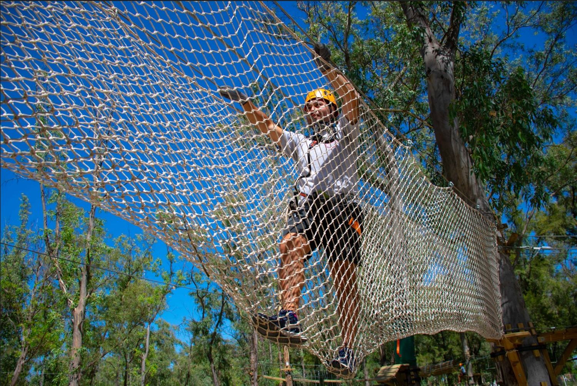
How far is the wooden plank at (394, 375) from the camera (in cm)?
419.5
